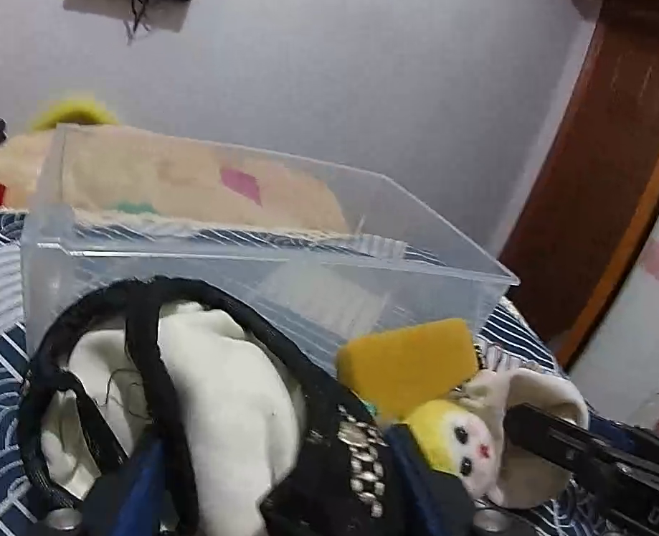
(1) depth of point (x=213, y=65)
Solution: Approx. 137.5 cm.
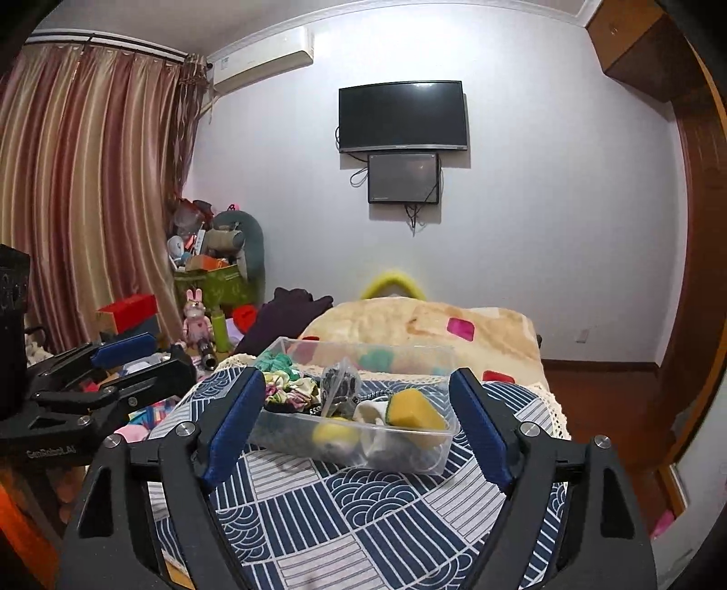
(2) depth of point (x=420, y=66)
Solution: Approx. 119.2 cm.
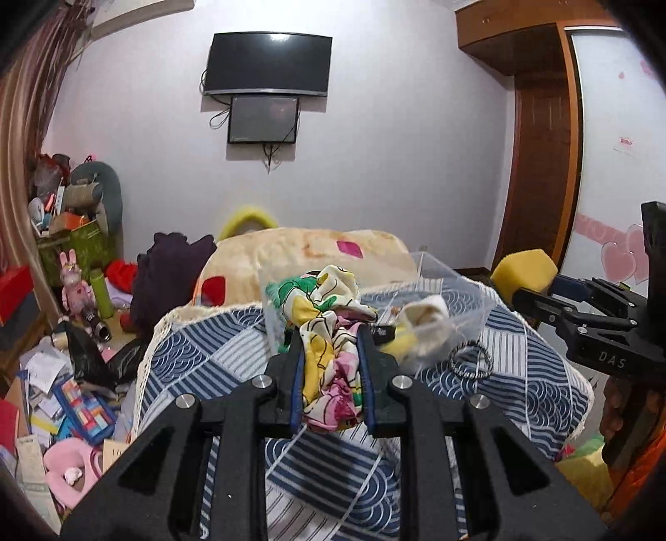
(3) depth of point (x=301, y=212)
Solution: Approx. 157.3 cm.
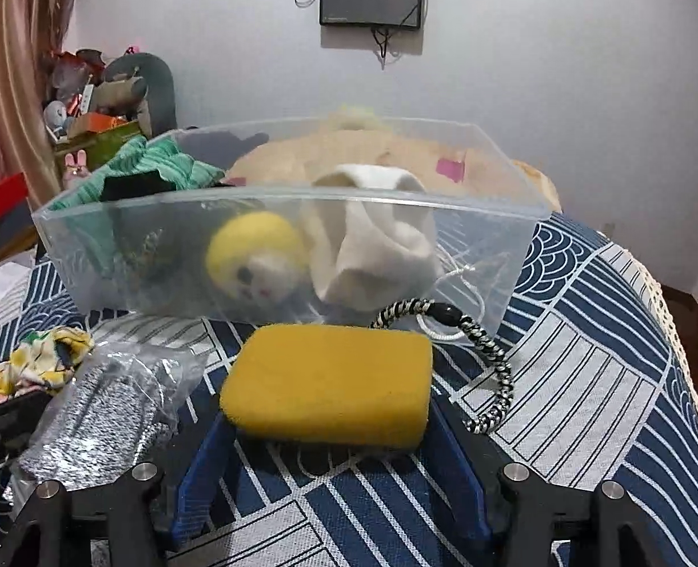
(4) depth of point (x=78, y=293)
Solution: Approx. 17.5 cm.
